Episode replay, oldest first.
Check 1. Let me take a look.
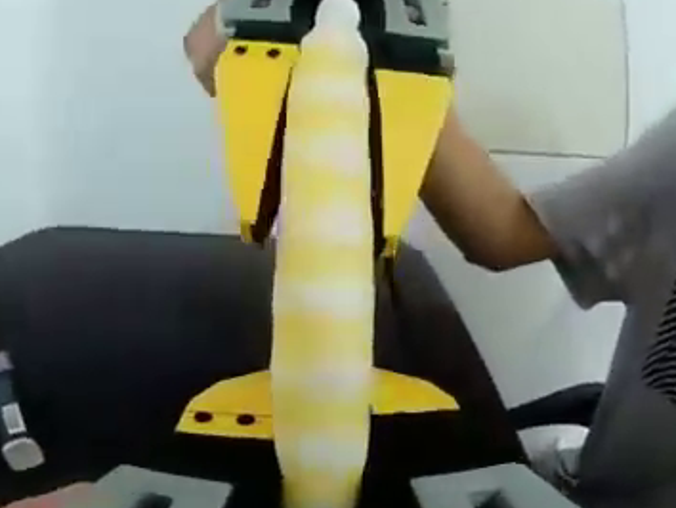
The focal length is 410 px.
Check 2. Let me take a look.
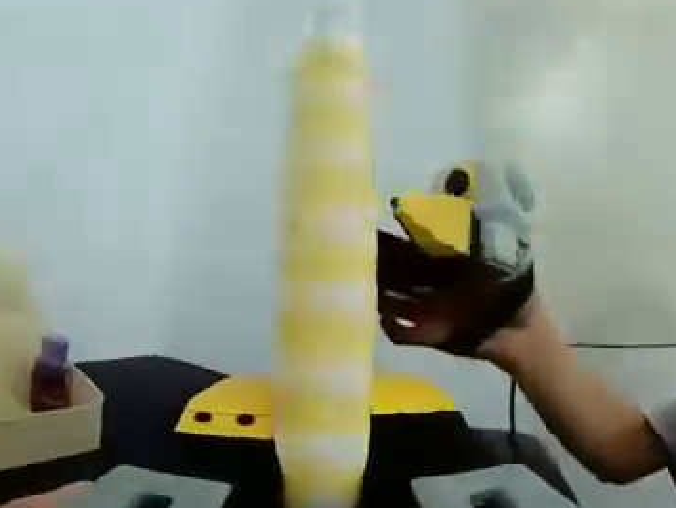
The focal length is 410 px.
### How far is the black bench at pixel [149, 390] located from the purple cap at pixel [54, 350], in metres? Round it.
0.26 m.

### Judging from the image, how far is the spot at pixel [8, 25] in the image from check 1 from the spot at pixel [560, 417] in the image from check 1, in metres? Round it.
1.12 m.

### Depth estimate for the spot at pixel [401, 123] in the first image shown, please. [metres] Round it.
0.09 m.

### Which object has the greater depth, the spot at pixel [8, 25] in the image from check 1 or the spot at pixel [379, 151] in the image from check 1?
The spot at pixel [8, 25] in the image from check 1.

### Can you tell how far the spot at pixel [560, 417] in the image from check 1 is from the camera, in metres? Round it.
0.53 m.

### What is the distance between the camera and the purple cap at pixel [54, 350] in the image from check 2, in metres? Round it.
0.29 m.

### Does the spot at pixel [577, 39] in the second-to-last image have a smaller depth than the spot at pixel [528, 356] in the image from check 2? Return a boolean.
False

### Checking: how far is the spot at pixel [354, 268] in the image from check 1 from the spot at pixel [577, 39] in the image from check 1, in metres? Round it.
0.73 m.

